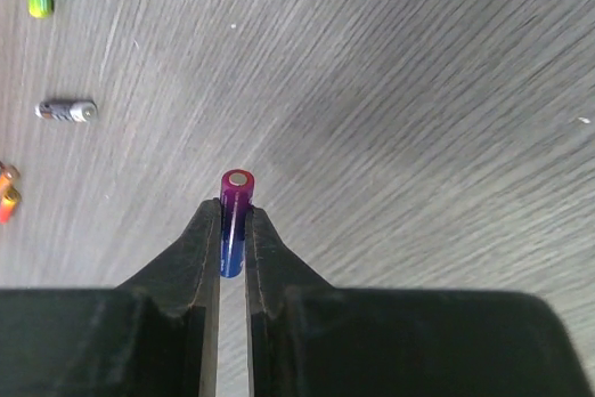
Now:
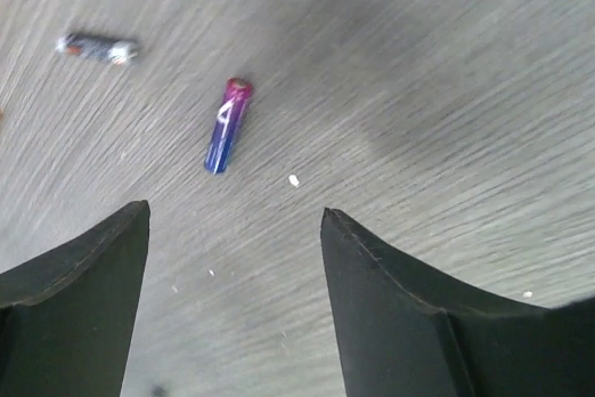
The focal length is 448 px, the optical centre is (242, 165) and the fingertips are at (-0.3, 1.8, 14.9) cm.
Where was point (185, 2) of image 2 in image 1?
[114, 63]
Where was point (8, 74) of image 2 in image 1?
[16, 139]
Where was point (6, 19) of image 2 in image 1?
[3, 96]
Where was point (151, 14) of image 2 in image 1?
[95, 76]
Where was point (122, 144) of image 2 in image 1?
[104, 188]
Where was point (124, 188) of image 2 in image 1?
[116, 226]
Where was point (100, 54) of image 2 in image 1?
[65, 115]
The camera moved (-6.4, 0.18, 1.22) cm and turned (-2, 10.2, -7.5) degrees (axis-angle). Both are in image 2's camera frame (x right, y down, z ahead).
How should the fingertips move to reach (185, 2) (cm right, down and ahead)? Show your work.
In image 1: (114, 63)
Lens distortion: small
Without the rotation = (114, 63) rotated by (2, -10.2, 7.5) degrees = (38, 16)
Disparity in x = 38 − 185 = -147 px
Pixels from centre = 38 − 242 = -204 px
Depth = (focal length × move right − pixels from centre × move ahead) ÷ disparity = (448 × (-6.4) − (-204) × 1.22) ÷ (-147) = (-2867.2 − (-248.88)) ÷ (-147) = -2618.32 ÷ (-147) = 17.8 cm
Right of the camera = (x − centre x) × depth ÷ focal length = (185 − 242) × 17.8 ÷ 448 = -2.3 cm
Down from the camera = (y − centre y) × depth ÷ focal length = (2 − 165) × 17.8 ÷ 448 = -6.5 cm
Offset = (right, down, depth) − fingertips = (-2.3, -6.5, 17.8) − (-0.3, 1.8, 14.9) = (-2.0, -8.3, 2.9) cm
Would closing now pinch that exact spot? no
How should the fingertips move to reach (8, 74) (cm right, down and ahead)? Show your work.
In image 1: (16, 139)
Lens distortion: small
Without the rotation = (16, 139) rotated by (2, -10.2, 7.5) degrees = (-89, 81)
Disparity in x = -89 − 8 = -97 px
Pixels from centre = -89 − 242 = -331 px
Depth = (focal length × move right − pixels from centre × move ahead) ÷ disparity = (448 × (-6.4) − (-331) × 1.22) ÷ (-97) = (-2867.2 − (-403.82)) ÷ (-97) = -2463.38 ÷ (-97) = 25.4 cm
Right of the camera = (x − centre x) × depth ÷ focal length = (8 − 242) × 25.4 ÷ 448 = -13.3 cm
Down from the camera = (y − centre y) × depth ÷ focal length = (74 − 165) × 25.4 ÷ 448 = -5.2 cm
Offset = (right, down, depth) − fingertips = (-13.3, -5.2, 25.4) − (-0.3, 1.8, 14.9) = (-13.0, -7.0, 10.5) cm
Would closing now pinch that exact spot? no
